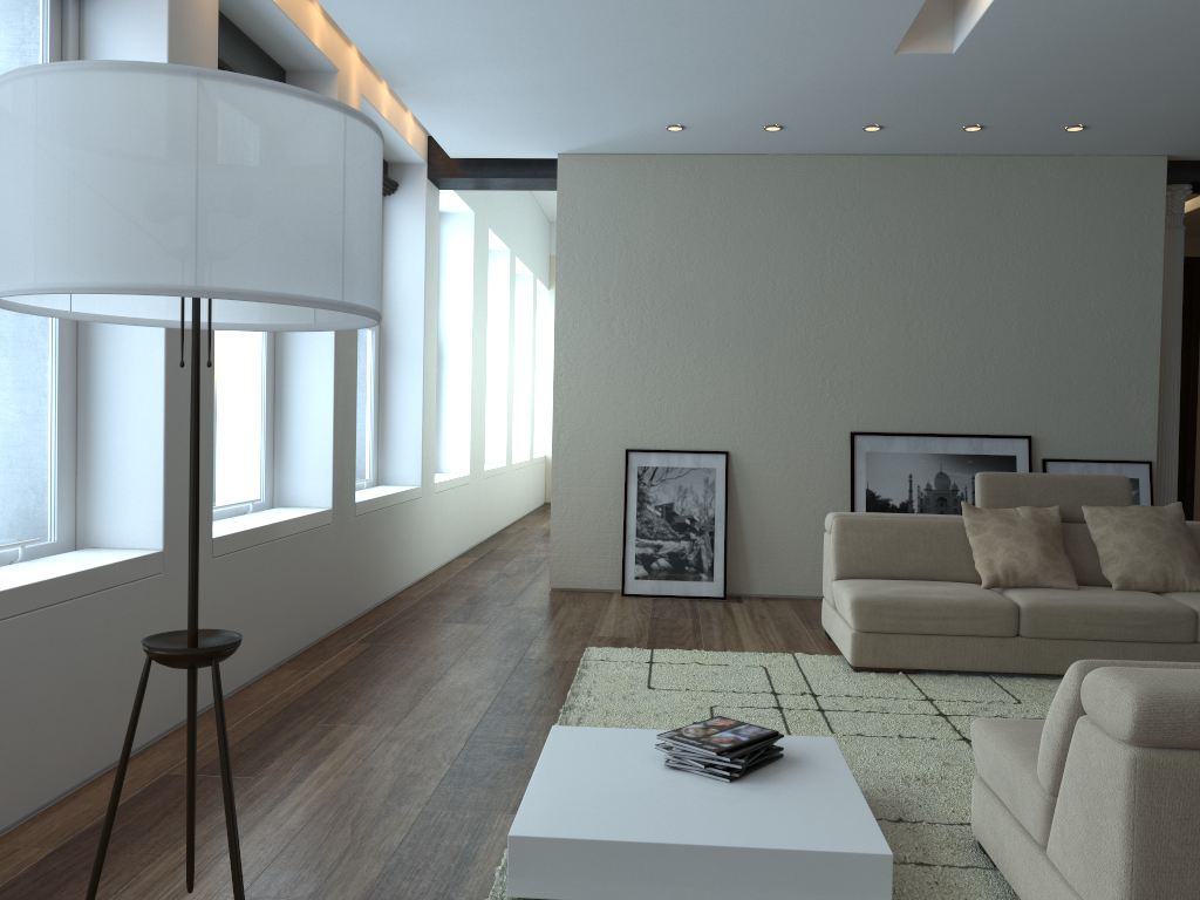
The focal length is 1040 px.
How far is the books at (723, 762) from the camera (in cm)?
303.7
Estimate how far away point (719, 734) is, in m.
3.05
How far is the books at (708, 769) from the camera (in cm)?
305.4
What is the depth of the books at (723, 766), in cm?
303.8
